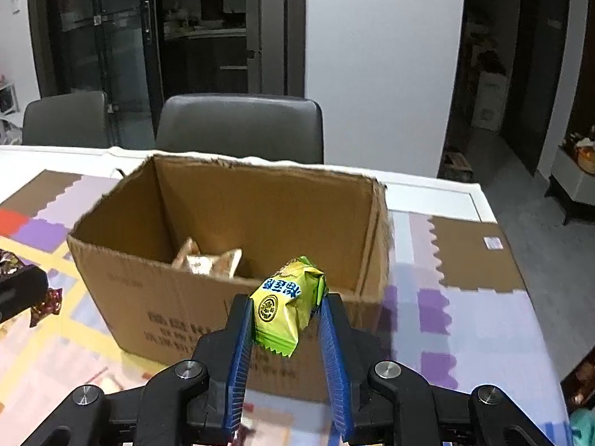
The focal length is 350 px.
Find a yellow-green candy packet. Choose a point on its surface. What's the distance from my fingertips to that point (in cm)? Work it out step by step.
Where the fingertips would meet: pixel (288, 306), depth ≈ 12.9 cm
Yellow-green candy packet: pixel (285, 301), depth ≈ 10.5 cm
Ahead = object depth - fingertip depth = 10.5 - 12.9 = -2.4 cm
Right of the fingertips ≈ -0.1 cm
Down from the fingertips ≈ -0.9 cm
Distance = √(ahead² + right² + down²) = √((-2.4)² + (-0.1)² + (-0.9)²) = 2.6 cm
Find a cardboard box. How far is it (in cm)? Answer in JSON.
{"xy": [276, 212], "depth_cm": 33.7}
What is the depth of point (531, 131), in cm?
226.6
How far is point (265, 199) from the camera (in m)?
0.331
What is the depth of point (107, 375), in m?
0.277
